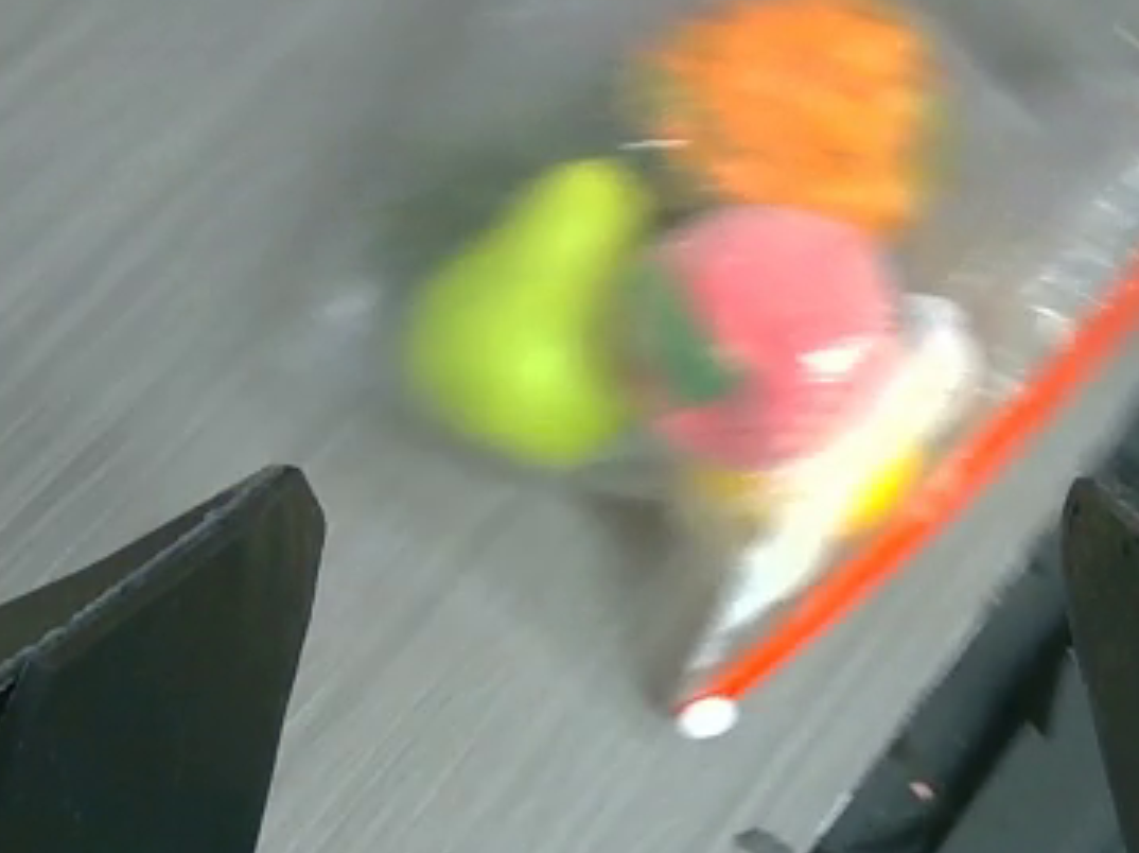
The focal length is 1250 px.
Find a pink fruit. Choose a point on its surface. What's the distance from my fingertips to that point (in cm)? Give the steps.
Where the fingertips would meet: at (693, 491), depth ≈ 14.9 cm
Pink fruit: at (765, 307), depth ≈ 32.5 cm
Ahead = object depth - fingertip depth = 32.5 - 14.9 = 17.6 cm
Right of the fingertips ≈ 1.5 cm
Down from the fingertips ≈ -2.6 cm
Distance = sqrt(ahead^2 + right^2 + down^2) = sqrt(17.6^2 + 1.5^2 + (-2.6)^2) = 17.9 cm
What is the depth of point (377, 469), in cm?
41.8
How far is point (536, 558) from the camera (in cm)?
43.1
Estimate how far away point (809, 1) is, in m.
0.382
